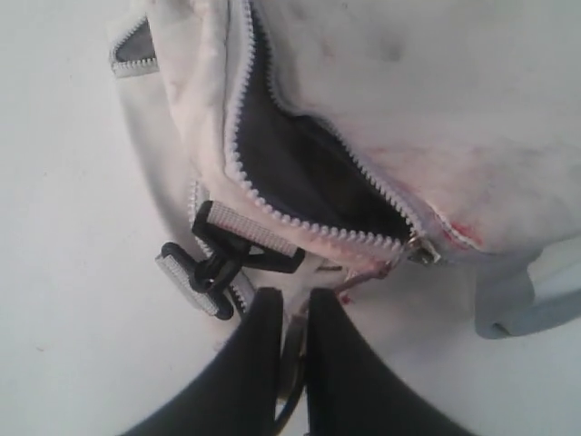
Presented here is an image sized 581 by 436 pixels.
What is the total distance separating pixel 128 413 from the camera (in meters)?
0.31

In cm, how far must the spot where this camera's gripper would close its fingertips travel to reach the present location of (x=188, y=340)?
22.5

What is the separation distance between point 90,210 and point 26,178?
52 millimetres

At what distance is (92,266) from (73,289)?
0.066ft

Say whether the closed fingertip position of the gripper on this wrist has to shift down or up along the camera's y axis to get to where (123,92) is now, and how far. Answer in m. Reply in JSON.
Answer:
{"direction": "up", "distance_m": 0.110}

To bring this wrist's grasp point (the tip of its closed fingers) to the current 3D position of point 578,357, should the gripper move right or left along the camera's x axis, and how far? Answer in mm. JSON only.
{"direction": "right", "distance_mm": 219}

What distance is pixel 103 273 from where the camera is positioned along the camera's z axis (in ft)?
1.05

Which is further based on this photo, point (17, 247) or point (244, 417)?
point (17, 247)

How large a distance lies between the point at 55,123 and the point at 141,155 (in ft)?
0.24

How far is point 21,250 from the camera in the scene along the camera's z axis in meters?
0.32

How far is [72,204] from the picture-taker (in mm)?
325

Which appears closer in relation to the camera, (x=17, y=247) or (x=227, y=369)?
(x=227, y=369)

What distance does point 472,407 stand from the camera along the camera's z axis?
335 millimetres

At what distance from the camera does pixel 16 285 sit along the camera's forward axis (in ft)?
1.04

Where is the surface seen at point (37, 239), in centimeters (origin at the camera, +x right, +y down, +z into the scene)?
(-18.0, 2.9, 32.1)

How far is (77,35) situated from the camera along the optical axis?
1.116ft

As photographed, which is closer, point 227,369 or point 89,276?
point 227,369

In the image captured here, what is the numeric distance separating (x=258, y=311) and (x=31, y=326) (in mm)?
283

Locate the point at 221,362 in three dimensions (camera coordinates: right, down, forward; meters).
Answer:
(-0.012, 0.029, 0.079)

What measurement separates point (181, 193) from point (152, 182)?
0.073ft

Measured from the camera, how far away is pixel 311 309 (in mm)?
103

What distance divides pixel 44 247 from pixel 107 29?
16.6cm

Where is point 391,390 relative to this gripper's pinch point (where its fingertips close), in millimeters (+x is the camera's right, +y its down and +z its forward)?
(15, -1, -46)

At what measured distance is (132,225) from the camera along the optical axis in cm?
32.3

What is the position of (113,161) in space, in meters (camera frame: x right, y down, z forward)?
(-0.129, -0.027, 0.328)
